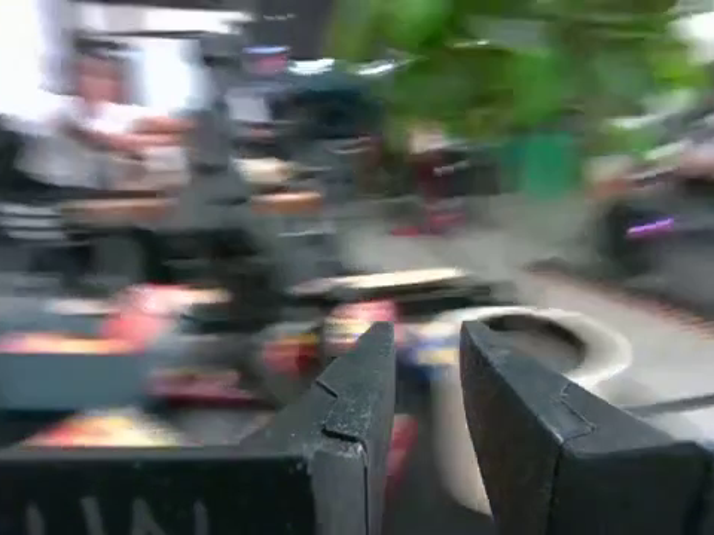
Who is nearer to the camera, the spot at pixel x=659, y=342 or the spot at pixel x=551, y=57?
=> spot at pixel x=551, y=57
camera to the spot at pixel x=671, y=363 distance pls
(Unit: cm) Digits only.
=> 244.3
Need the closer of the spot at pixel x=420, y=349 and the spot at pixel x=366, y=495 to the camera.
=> spot at pixel x=366, y=495
